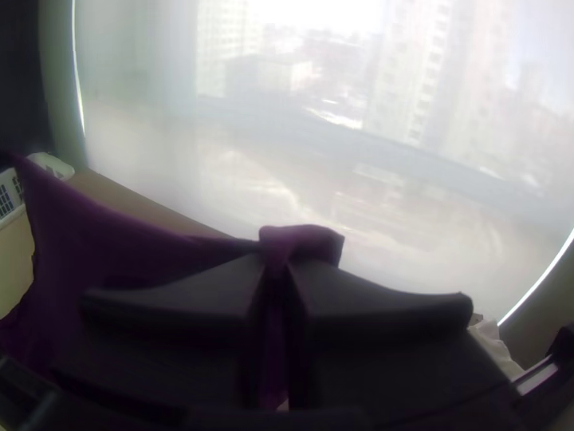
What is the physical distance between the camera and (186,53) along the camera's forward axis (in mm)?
612

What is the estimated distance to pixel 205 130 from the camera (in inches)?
28.81

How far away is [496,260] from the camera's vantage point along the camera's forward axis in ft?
1.968

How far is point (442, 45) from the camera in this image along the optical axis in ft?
1.309

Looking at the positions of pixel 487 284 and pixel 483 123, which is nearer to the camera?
pixel 483 123

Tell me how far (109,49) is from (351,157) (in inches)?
35.47

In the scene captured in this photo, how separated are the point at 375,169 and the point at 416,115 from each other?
0.531 ft

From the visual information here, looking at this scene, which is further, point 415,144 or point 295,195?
point 295,195

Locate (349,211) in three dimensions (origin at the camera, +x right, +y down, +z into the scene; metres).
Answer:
(0.163, -0.008, 0.703)

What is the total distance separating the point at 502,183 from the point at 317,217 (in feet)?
1.638

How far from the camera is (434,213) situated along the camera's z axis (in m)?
0.612

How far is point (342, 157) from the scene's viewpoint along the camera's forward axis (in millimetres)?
627

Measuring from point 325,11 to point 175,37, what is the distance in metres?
0.423

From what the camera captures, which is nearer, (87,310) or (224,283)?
(87,310)

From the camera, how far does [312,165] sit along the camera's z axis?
669mm

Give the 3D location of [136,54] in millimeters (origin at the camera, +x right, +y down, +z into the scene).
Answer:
(-481, -498, 663)

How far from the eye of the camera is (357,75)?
19.90 inches
